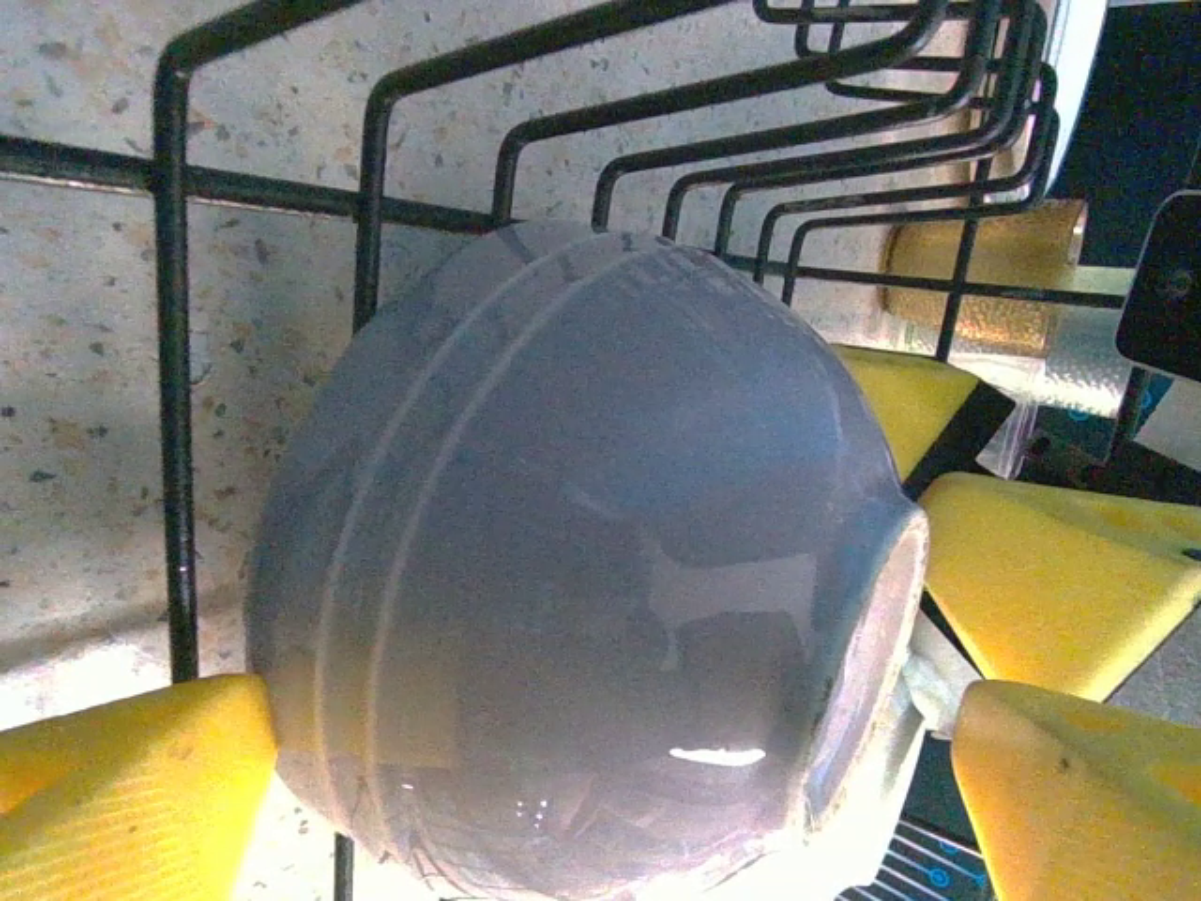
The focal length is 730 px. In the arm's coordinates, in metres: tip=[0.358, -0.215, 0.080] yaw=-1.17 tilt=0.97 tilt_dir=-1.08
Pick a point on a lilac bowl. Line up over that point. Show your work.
Lilac bowl: pixel (563, 565)
Spot straight below the gripper: (610, 717)
Error right in the image ≈ -0.002 m
Error up in the image ≈ 0.021 m
Image right, in the arm's axes = (cos(yaw), sin(yaw)) = (cos(-1.17), sin(-1.17)) = (0.390, -0.921)
Image up, in the arm's axes = (-sin(yaw), cos(yaw)) = (0.921, 0.390)
Move = error right × image right + error up × image up = -0.002 × (0.390, -0.921) + 0.021 × (0.921, 0.390) = (0.019, 0.010) m
Target = tip + move = (0.358, -0.215) + (0.019, 0.010) = (0.377, -0.205) m
Length of the move = √(0.019² + 0.010²) = 0.021 m
Already lined up (within 0.02 m)? 0.021 ≥ 0.02, so no
